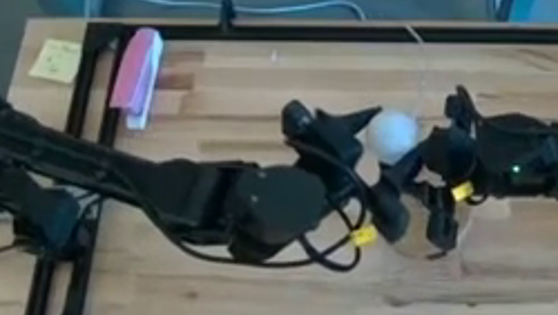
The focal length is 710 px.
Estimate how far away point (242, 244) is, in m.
0.699
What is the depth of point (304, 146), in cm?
69.8
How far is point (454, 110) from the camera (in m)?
0.855
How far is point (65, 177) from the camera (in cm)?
66.3
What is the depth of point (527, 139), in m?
0.727
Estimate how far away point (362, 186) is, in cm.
73.3
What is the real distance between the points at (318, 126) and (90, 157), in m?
0.215
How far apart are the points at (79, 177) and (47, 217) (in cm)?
28.6
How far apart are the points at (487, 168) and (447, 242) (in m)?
0.096
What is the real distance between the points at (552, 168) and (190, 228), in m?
0.378
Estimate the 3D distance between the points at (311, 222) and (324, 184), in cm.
4.5
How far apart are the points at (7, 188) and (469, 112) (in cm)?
53.9
